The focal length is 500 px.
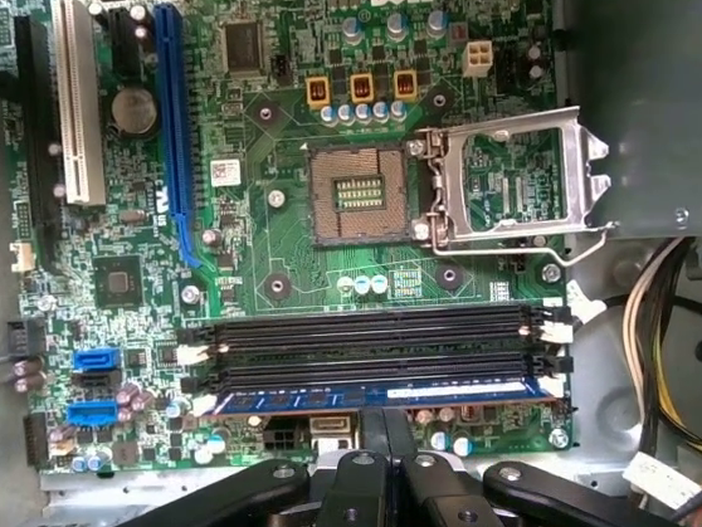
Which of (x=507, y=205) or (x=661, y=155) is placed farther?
(x=507, y=205)

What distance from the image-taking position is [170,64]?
208mm

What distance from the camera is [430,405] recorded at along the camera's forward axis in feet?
0.62

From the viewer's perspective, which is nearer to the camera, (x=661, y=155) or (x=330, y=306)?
(x=661, y=155)

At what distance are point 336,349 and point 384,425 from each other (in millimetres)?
69

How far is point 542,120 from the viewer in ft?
0.64

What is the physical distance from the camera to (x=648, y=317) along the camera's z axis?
0.695 ft

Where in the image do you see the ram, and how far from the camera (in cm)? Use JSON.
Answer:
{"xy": [379, 396], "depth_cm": 19.9}

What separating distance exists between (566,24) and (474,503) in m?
0.21

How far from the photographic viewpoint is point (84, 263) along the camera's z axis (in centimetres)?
22.2

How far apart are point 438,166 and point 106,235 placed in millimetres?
150

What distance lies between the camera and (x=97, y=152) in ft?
0.71

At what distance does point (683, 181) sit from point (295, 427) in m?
0.17

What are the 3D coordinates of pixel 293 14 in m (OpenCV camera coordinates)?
(-0.025, -0.108, 0.215)

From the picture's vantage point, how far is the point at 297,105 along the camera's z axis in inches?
8.51

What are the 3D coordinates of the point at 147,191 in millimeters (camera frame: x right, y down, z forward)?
(-90, -32, 220)

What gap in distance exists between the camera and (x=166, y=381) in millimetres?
222
